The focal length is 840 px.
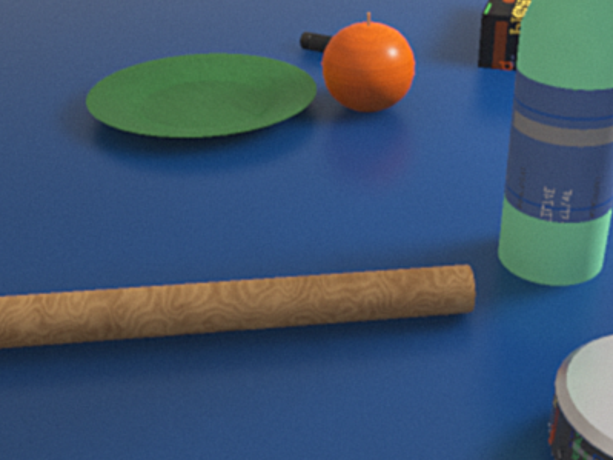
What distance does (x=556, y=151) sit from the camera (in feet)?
1.380

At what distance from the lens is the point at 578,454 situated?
323mm

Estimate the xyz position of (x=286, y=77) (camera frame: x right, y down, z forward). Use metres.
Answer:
(-0.016, -0.128, 0.716)

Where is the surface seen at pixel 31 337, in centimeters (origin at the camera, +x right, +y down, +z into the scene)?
(-13.2, 5.2, 41.8)

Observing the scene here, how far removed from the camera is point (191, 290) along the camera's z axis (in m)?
0.424

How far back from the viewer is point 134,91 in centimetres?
70.5

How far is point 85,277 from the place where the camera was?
483mm

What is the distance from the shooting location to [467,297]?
425 mm

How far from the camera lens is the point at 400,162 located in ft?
1.962

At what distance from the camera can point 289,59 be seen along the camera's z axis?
2.597 feet

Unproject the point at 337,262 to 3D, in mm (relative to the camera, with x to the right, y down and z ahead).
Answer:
(18, 19, 488)

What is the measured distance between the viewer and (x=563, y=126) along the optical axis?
41.3cm
